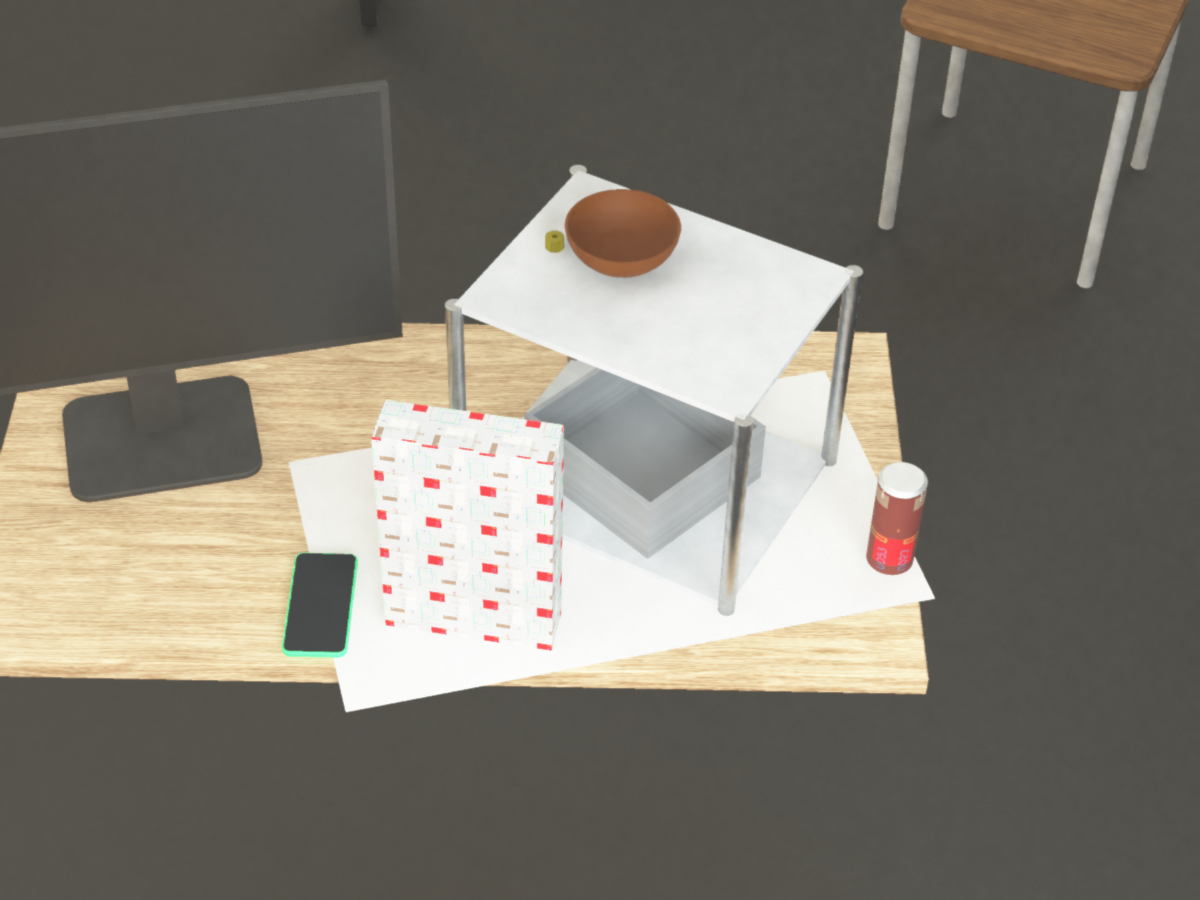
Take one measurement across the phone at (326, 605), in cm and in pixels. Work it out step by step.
Actual span ≈ 7.1 cm
Edge pixels: (288, 601), (352, 609)
Apparent span = √((352 − 288)² + (609 − 601)²) = 64 px
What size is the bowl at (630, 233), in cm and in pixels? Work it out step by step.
Actual span ≈ 12.2 cm
Edge pixels: (566, 233), (680, 233)
Apparent span = 680 − 566 = 114 px
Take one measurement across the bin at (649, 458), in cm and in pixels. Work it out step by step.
Actual span ≈ 22.1 cm
Edge pixels: (587, 374), (696, 523)
Apparent span = √((696 − 587)² + (523 − 374)²) = 185 px
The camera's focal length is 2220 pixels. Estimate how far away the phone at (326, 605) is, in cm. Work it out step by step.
Distance = focal length × actual span / apparent span = 2220 × 7.1 / 64 = 246.3 cm
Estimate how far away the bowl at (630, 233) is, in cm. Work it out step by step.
Distance = focal length × actual span / apparent span = 2220 × 12.2 / 114 = 237.6 cm
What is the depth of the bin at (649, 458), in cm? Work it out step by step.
Distance = focal length × actual span / apparent span = 2220 × 22.1 / 185 = 265.2 cm
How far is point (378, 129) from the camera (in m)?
2.35
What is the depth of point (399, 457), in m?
2.21
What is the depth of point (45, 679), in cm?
333.2
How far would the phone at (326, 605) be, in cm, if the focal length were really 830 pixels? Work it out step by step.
Distance = focal length × actual span / apparent span = 830 × 7.1 / 64 = 92.1 cm
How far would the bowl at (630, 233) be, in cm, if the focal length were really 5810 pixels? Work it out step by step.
Distance = focal length × actual span / apparent span = 5810 × 12.2 / 114 = 621.8 cm
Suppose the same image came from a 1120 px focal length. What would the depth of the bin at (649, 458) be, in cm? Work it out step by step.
Distance = focal length × actual span / apparent span = 1120 × 22.1 / 185 = 133.8 cm
